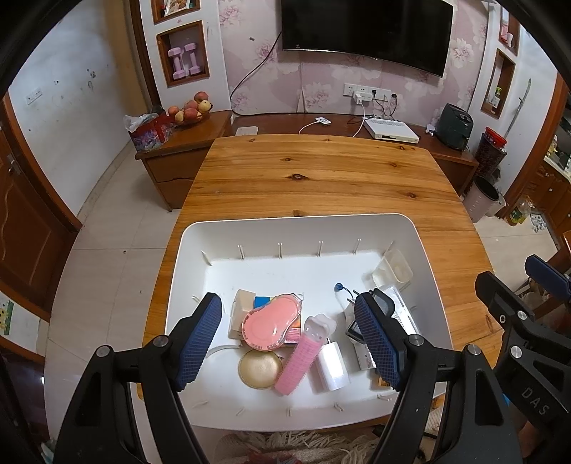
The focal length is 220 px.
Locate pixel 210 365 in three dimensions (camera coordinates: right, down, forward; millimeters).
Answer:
(-101, 169, 244)

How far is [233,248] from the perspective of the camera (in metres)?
0.319

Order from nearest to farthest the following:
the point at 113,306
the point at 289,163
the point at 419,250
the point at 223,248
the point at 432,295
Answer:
the point at 432,295
the point at 419,250
the point at 223,248
the point at 289,163
the point at 113,306

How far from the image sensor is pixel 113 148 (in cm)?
163.6

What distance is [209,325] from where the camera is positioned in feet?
0.311

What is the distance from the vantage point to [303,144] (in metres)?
0.537

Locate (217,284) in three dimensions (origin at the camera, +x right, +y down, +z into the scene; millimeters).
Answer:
(-104, 68, 314)

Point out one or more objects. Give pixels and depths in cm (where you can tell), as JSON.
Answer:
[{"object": "wooden table", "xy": [321, 178], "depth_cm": 45.3}, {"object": "white cylinder", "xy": [332, 364], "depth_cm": 20.9}, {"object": "gold round lid", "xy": [261, 368], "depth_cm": 23.4}, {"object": "white bin", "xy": [296, 230], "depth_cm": 29.5}, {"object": "pink ridged bottle", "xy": [300, 361], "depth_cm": 20.4}, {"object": "clear cup", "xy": [393, 270]}]

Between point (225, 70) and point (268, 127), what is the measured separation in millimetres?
452

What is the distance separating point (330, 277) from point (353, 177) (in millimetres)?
249

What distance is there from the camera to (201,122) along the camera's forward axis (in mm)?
1046

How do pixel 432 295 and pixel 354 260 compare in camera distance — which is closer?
pixel 432 295

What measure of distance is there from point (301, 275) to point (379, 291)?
0.128 meters

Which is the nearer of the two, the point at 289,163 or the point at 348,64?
the point at 289,163

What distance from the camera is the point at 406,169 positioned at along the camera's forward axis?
19.15 inches

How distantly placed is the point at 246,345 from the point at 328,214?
262 millimetres

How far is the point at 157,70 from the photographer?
0.845 meters

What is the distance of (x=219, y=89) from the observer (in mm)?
1040
